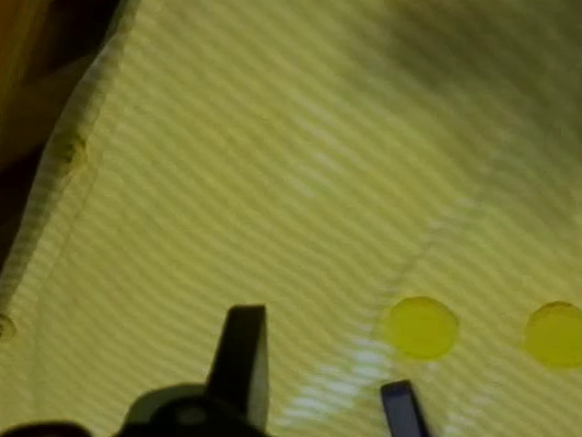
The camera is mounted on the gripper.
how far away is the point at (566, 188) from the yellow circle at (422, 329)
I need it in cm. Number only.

9.2

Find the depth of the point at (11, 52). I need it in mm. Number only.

239

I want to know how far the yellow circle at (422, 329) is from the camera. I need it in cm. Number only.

36.3

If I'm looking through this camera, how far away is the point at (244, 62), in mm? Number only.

325

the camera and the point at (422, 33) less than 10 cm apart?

No.

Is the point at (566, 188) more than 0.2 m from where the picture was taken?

Yes.

